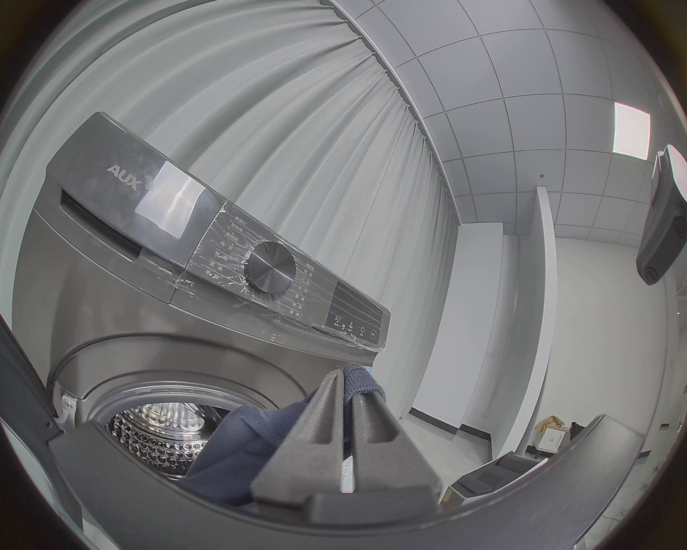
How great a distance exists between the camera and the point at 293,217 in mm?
737

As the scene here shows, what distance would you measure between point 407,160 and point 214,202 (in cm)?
162.2

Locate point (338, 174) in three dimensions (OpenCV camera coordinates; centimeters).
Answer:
(-2.2, -51.4, 88.0)

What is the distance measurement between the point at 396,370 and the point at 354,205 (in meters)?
1.397

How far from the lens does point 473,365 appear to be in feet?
5.907

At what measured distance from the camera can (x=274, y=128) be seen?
0.639 meters

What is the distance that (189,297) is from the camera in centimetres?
15.1

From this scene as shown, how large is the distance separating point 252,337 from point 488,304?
2696 mm

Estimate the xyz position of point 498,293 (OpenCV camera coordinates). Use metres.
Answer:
(2.089, 0.248, 2.033)

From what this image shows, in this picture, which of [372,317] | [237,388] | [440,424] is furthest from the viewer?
[440,424]

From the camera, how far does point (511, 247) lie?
218.1cm

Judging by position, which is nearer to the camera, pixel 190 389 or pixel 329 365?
pixel 190 389

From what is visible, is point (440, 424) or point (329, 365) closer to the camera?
point (329, 365)

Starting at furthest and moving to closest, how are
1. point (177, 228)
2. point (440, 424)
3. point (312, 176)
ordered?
point (440, 424), point (312, 176), point (177, 228)

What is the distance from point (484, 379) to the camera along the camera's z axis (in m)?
1.752

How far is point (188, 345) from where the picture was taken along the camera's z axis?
6.25 inches

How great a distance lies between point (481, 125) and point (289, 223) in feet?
6.971

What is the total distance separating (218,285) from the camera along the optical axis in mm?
164

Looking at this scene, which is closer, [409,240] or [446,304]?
[409,240]

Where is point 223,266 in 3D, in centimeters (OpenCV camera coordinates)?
(-12.1, -0.8, 16.9)

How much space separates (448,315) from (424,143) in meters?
2.126

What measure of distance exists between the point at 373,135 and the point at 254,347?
137.4cm

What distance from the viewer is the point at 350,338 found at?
0.300m
